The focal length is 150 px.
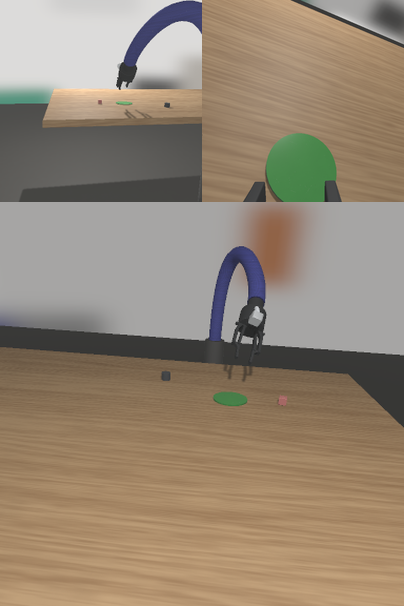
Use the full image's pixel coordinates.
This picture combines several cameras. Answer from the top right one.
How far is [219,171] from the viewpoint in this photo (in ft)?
0.567

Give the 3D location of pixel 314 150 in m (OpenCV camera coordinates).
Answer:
(0.017, 0.071, 0.216)

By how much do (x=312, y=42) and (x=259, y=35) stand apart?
15.6cm

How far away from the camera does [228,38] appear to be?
34.9 cm

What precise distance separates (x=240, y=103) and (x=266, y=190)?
0.129m

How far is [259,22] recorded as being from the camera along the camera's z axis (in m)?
0.449

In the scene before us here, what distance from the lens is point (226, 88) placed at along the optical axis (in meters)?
0.253

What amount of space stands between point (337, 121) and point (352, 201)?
4.85 inches

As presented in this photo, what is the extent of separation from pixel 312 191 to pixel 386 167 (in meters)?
0.133

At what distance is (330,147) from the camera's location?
232 mm

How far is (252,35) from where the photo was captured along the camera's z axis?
1.280 ft

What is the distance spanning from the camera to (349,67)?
0.433m

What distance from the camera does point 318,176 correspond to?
0.193 meters

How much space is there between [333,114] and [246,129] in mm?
150

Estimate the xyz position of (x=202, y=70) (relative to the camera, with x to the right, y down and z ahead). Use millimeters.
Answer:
(-165, -51, 264)

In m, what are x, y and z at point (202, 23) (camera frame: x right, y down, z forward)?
(-0.222, -0.174, 0.359)

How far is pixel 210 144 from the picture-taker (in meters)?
0.189

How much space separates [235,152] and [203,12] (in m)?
0.379
